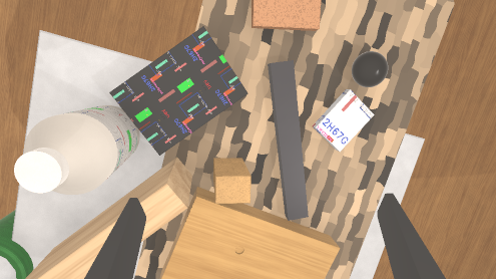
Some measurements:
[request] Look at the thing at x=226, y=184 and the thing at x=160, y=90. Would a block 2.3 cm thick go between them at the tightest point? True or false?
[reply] true
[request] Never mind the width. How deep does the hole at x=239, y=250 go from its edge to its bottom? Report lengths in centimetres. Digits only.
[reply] 0.3
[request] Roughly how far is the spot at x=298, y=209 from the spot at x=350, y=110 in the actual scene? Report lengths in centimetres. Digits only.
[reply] 14.4
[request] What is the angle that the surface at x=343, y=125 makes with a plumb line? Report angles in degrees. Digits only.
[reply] 90
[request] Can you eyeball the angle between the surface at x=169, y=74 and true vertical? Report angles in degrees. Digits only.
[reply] 90
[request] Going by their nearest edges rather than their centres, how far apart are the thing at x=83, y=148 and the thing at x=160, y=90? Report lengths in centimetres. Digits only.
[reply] 0.6
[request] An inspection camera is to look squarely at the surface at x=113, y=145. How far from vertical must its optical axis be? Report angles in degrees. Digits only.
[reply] 88
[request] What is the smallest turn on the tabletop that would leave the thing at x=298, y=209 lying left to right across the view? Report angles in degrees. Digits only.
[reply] 82
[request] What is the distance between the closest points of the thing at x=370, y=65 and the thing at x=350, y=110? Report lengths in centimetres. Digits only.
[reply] 1.0
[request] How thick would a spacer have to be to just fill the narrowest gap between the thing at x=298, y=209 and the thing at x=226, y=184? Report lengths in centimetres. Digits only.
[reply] 4.8
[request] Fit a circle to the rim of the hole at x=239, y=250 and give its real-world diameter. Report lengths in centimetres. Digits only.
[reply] 1.2
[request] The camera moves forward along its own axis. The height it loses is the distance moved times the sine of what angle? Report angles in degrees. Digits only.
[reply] 78
